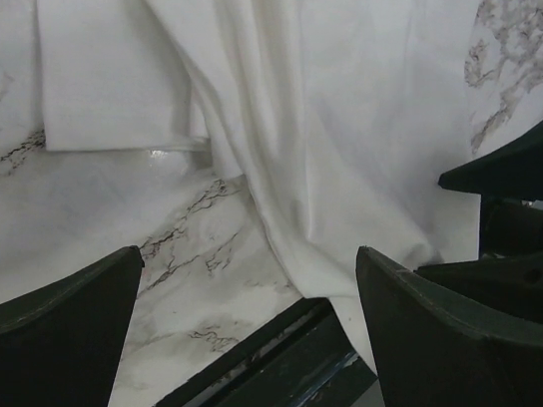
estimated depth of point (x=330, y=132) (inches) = 9.9
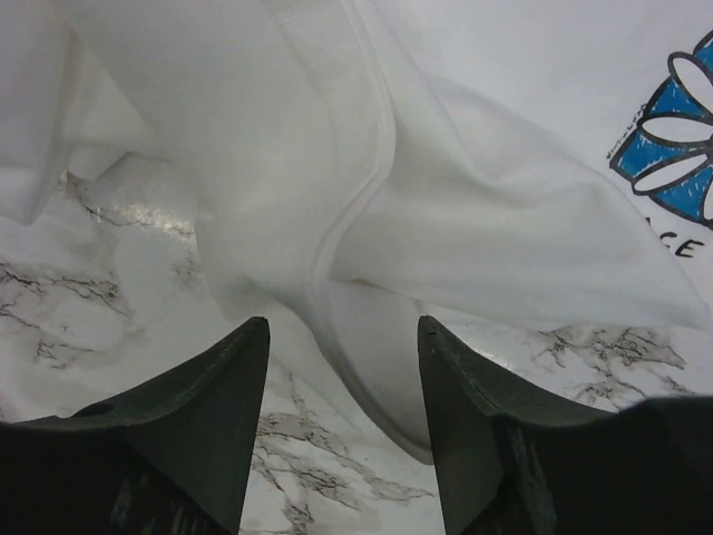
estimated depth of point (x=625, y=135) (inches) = 7.5
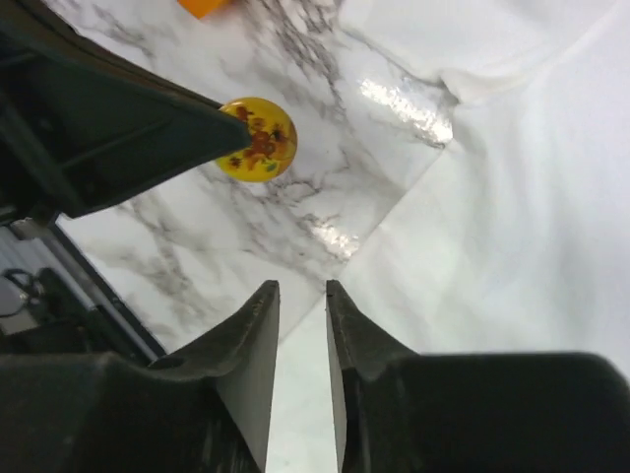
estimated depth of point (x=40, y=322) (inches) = 17.9
